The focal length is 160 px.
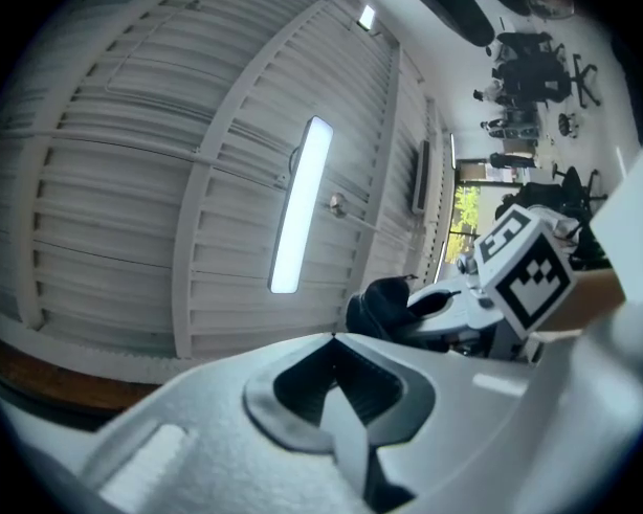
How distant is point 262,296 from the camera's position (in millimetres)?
1194

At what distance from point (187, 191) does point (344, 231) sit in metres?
1.333

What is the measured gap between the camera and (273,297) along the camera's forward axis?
1258mm

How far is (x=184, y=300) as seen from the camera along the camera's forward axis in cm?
73.2

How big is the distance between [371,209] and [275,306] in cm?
138.7

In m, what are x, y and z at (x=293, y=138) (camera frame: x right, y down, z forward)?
(-0.224, -0.948, 1.095)

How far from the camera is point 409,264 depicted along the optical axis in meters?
2.630

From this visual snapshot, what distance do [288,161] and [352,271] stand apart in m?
1.269

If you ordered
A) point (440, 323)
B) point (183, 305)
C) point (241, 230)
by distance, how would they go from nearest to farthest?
point (440, 323)
point (183, 305)
point (241, 230)

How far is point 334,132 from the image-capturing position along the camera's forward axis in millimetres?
1305

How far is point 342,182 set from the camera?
1481 millimetres

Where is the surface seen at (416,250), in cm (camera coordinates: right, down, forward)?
(167.3, -11.4, 256.2)

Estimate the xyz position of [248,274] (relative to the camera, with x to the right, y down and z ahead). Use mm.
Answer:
(-532, 130, 1100)

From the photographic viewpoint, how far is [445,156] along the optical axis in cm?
285.1

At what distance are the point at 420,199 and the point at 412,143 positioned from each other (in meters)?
1.024

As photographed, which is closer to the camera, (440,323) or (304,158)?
(440,323)

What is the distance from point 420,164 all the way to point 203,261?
9.712 feet

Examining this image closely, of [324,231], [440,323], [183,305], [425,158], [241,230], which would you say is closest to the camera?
[440,323]

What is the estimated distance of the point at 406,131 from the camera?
2.013 m

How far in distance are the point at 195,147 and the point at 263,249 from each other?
789 millimetres

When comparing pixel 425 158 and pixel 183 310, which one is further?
pixel 425 158

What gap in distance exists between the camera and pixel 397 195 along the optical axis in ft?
6.800
